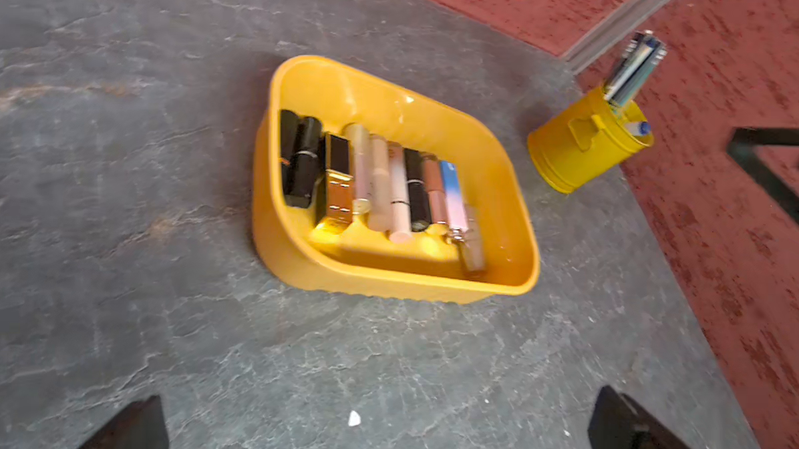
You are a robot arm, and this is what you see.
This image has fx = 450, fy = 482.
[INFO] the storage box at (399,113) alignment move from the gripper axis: 1.9 centimeters right and 5.5 centimeters down
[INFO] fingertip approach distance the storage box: 31.5 centimeters
